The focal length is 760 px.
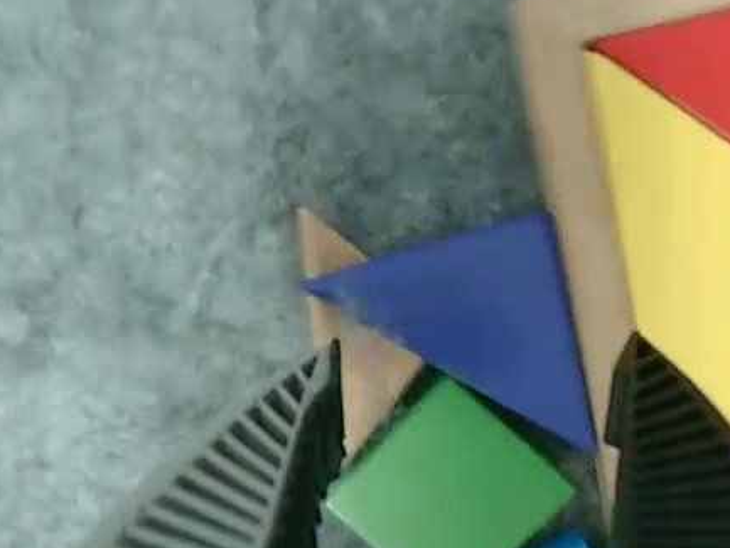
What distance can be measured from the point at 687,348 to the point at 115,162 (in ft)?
0.370

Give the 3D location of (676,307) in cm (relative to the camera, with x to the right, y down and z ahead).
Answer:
(5.8, 0.6, 14.1)

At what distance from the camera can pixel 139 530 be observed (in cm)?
8.9

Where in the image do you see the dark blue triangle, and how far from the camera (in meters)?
(474, 312), 0.140 meters

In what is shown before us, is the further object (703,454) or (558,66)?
(558,66)

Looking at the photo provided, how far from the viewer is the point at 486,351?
0.463 ft

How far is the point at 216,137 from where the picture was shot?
14.4cm

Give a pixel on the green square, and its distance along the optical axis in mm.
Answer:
(449,489), 145 mm

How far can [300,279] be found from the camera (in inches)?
5.91

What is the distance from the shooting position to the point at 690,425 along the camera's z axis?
0.100 metres

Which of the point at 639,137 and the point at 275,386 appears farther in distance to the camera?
the point at 639,137

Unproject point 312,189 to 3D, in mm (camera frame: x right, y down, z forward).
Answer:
(-10, -16, 147)

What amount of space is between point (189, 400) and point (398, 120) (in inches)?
2.71

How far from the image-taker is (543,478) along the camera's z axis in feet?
0.477

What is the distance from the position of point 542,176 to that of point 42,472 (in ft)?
0.382

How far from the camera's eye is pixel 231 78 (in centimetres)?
14.2

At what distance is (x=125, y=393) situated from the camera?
15.5cm

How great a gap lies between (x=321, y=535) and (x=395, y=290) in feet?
0.182
